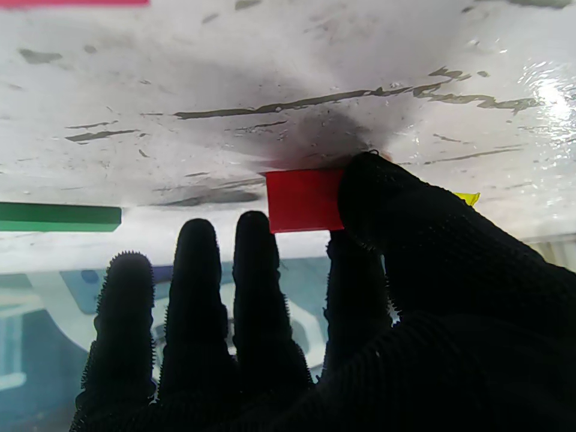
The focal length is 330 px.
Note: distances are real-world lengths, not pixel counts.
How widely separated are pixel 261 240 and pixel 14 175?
7.6cm

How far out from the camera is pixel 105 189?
0.106 metres

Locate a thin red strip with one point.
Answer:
[27, 3]

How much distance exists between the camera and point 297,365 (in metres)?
0.101

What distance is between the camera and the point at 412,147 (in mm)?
98

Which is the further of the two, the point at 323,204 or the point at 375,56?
the point at 323,204

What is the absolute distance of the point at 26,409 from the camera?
440 mm

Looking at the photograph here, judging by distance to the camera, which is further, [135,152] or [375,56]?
[135,152]

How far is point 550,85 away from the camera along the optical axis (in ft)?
0.230

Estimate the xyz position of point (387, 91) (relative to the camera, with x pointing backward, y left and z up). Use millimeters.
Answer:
(-66, -20, 25)

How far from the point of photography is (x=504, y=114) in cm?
8.2

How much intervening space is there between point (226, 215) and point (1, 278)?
1.644ft

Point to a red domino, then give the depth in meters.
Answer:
(303,199), 0.107 meters

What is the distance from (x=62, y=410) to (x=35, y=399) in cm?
3.8

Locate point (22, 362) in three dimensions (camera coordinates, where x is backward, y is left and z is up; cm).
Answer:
(-45.4, 37.1, -20.5)

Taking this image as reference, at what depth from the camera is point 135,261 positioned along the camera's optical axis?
5.10 inches

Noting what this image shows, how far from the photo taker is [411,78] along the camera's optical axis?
0.062m

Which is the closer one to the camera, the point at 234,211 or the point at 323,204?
the point at 323,204

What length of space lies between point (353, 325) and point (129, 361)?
0.247 feet
